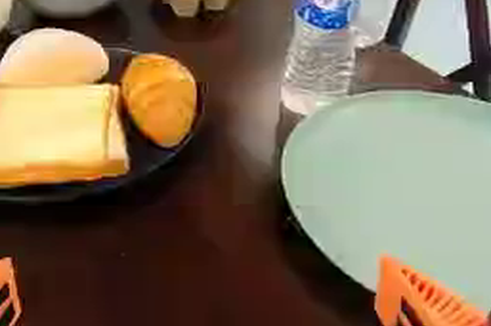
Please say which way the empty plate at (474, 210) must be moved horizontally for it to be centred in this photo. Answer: left
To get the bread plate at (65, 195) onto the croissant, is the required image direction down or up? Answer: up
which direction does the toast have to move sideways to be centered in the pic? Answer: right
